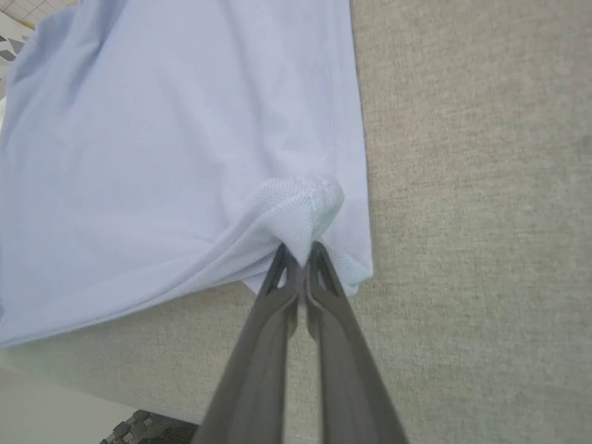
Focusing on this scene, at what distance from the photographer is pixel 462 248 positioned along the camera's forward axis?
0.130 metres

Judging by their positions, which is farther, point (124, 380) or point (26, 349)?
point (26, 349)

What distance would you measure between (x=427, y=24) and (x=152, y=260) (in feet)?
0.696

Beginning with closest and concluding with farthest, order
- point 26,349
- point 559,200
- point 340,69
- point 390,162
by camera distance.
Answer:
point 559,200 < point 390,162 < point 340,69 < point 26,349

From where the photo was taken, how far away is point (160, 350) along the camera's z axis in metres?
0.205

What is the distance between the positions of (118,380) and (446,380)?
0.736ft

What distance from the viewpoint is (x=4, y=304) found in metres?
0.282

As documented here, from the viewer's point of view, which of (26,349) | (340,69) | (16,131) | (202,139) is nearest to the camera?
(340,69)

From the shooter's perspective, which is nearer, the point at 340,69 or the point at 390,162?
the point at 390,162

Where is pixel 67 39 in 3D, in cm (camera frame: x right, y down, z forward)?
(-24.9, -20.0, 31.6)

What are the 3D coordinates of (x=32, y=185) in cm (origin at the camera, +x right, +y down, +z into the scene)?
(-26.1, -3.6, 29.0)

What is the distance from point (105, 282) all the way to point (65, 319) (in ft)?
0.155

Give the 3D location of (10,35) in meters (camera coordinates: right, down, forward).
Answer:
(-1.024, -0.671, 1.014)

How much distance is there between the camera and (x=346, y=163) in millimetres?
157

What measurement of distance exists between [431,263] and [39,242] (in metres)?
0.320

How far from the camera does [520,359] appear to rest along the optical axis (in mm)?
117

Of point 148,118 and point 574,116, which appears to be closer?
point 574,116

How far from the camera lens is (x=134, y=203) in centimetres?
22.6

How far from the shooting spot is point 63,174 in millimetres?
271

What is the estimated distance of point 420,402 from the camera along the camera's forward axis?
13.0 cm

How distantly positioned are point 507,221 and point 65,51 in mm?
424

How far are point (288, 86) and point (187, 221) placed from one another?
107mm

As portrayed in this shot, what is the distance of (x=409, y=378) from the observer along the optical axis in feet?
0.436
